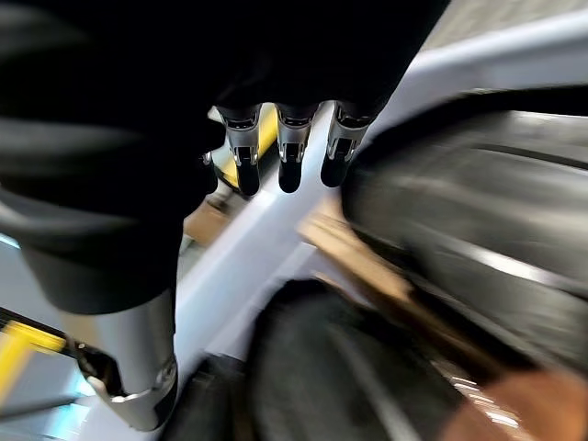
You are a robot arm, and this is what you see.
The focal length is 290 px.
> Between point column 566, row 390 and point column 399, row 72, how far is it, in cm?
distance from point column 399, row 72 to point column 566, row 390 is roughly 17.6 cm
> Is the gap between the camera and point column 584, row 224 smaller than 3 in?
No.
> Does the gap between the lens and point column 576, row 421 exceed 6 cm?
Yes.
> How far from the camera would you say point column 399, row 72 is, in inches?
The distance from the camera to point column 399, row 72 is 3.1 in.
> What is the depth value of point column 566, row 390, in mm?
The distance between the lens and point column 566, row 390 is 142 mm.
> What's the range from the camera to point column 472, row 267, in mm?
The depth of point column 472, row 267 is 213 mm.
